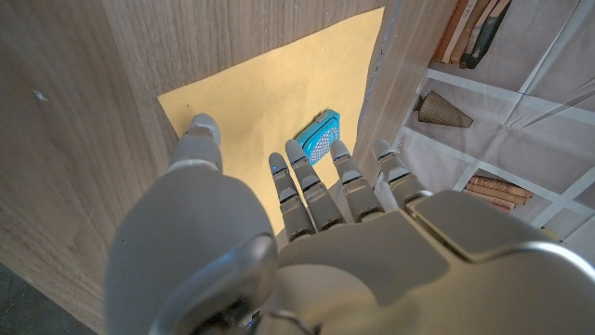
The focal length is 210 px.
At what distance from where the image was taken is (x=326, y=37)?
9.67 inches

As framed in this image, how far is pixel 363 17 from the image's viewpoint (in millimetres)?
271

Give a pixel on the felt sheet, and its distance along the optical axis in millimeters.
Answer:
[270, 93], 230 millimeters

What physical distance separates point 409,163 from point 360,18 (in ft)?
1.597

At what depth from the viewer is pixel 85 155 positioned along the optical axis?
0.483 feet

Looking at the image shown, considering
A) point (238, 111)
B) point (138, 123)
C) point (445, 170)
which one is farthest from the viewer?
point (445, 170)

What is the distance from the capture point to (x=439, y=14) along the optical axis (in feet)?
1.376

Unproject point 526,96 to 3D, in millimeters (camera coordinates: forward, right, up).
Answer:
(412, 465, 140)

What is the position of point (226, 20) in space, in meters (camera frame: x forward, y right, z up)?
(0.164, -0.053, 0.111)

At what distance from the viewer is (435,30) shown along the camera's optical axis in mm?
443

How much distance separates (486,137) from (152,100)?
0.645 meters

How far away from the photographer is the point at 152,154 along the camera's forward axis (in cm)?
17.8

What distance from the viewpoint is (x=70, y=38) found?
116mm

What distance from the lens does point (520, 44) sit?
1.297 feet

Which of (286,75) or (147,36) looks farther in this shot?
(286,75)

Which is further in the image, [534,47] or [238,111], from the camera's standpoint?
[534,47]

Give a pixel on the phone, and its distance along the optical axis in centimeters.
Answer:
(317, 138), 29.4 centimeters

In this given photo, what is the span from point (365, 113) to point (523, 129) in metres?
0.338

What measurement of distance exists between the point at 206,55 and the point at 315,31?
0.127 metres
